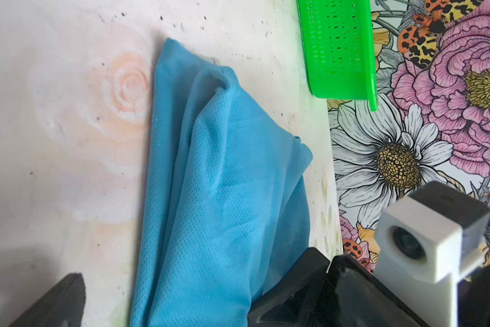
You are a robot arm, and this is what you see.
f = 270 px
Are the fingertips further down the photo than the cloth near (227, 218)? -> Yes.
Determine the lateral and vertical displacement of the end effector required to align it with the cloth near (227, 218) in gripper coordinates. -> Shift 1.0 cm right and 2.5 cm down.
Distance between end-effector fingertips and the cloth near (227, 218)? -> 6.8 cm from the fingertips.
